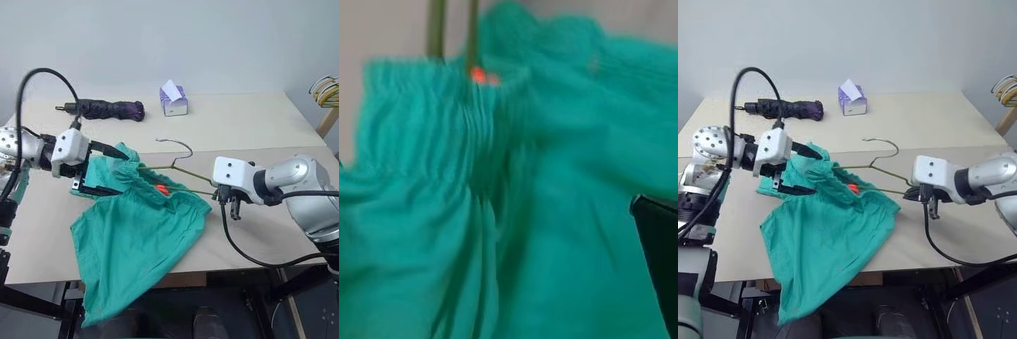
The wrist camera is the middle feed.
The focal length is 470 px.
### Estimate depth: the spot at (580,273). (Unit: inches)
8 inches

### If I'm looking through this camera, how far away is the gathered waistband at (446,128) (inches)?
5 inches

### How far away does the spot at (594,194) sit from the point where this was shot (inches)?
9 inches

